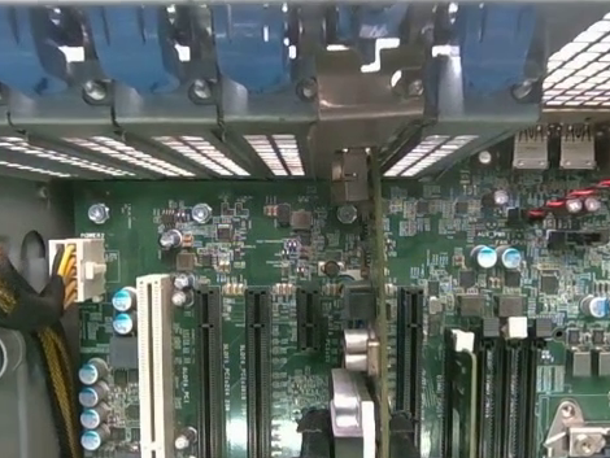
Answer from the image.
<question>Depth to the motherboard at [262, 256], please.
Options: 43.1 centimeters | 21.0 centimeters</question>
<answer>21.0 centimeters</answer>
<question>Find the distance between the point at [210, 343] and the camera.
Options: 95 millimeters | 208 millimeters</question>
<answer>208 millimeters</answer>
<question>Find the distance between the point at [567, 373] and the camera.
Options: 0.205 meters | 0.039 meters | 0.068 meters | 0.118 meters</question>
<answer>0.205 meters</answer>
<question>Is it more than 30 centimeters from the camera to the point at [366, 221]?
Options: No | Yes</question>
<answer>No</answer>
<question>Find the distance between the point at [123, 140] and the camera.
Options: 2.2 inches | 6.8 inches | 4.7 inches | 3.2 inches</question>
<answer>4.7 inches</answer>
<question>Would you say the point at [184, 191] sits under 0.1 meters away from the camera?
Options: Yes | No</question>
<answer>No</answer>
